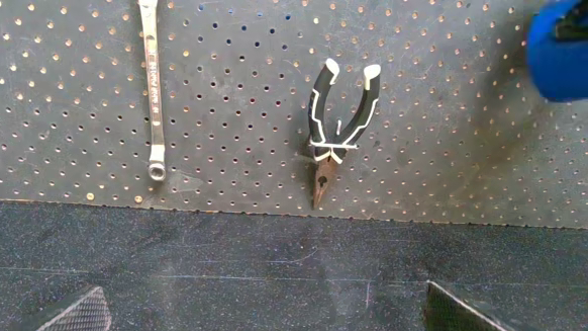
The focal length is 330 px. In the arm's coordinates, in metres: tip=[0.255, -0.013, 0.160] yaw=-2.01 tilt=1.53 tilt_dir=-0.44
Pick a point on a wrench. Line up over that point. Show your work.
Wrench: at (152, 91)
Where the gripper would land: below the picture
Gap right in the picture ≈ -0.115 m
Gap up in the picture ≈ 0.235 m
Picture right, in the arm's axes = (cos(yaw), sin(yaw)) = (cos(-2.01), sin(-2.01)) = (-0.425, -0.905)
Picture up, in the arm's axes = (-sin(yaw), cos(yaw)) = (0.905, -0.425)
Move = gap right · picture right + gap up · picture up = -0.115 · (-0.425, -0.905) + 0.235 · (0.905, -0.425) = (0.262, 0.004) m
New position = tip + move = (0.255, -0.013) + (0.262, 0.004) = (0.517, -0.009) m
Length of the move = √(0.262² + 0.004²) = 0.262 m
Lined up before moving (within 0.02 m)? 0.262 ≥ 0.02, so no
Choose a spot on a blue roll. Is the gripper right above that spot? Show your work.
Blue roll: at (558, 46)
Where the gripper would land: below the picture
Gap right in the picture ≈ 0.226 m
Gap up in the picture ≈ 0.240 m
Picture right, in the arm's axes = (cos(yaw), sin(yaw)) = (cos(-2.01), sin(-2.01)) = (-0.425, -0.905)
Picture up, in the arm's axes = (-sin(yaw), cos(yaw)) = (0.905, -0.425)
Move = gap right · picture right + gap up · picture up = 0.226 · (-0.425, -0.905) + 0.240 · (0.905, -0.425) = (0.121, -0.307) m
New position = tip + move = (0.255, -0.013) + (0.121, -0.307) = (0.376, -0.320) m
Length of the move = √(0.121² + (-0.307)²) = 0.330 m
Lined up (within 0.02 m)? 0.330 ≥ 0.02, so no
